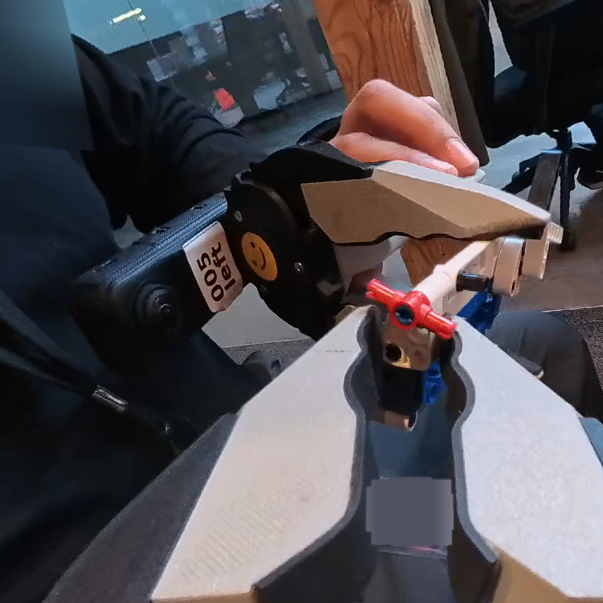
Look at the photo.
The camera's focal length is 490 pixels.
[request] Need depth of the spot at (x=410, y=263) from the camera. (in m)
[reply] 1.271 meters
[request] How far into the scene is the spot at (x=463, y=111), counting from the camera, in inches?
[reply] 52.6 inches
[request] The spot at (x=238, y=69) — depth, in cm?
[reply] 456.6 centimeters
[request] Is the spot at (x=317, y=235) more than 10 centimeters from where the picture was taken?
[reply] yep
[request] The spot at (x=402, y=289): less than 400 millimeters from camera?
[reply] yep
